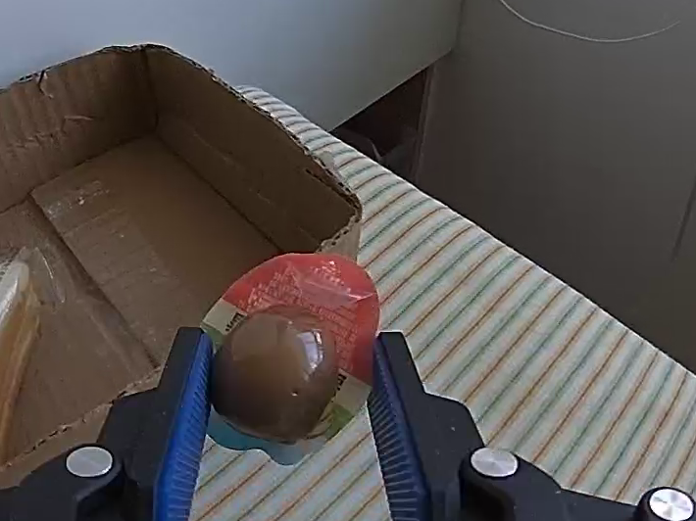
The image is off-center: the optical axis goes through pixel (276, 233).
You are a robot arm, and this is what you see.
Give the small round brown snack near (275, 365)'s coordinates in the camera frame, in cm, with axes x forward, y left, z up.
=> (10.9, 0.1, -3.1)
